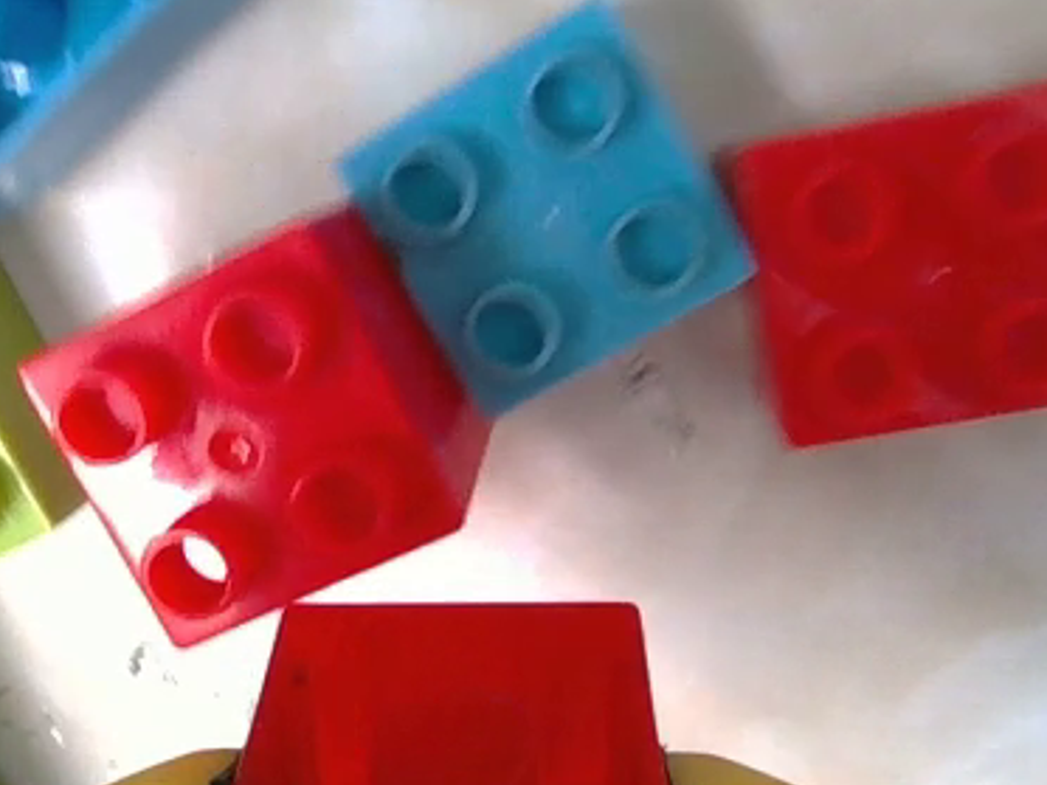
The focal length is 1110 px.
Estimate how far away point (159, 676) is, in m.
0.15
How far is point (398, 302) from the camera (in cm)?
10.8
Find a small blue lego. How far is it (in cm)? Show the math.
Position in the image: (547, 206)
Edges: (414, 294), (681, 133)
Size in pixels = sqrt((681 - 414)^2 + (294 - 133)^2) = 312 px
True size ≈ 3.1 cm
Depth = focal length * true size / size in pixels = 1110 * 3.1 / 312 = 11.0 cm
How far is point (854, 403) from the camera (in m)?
0.11
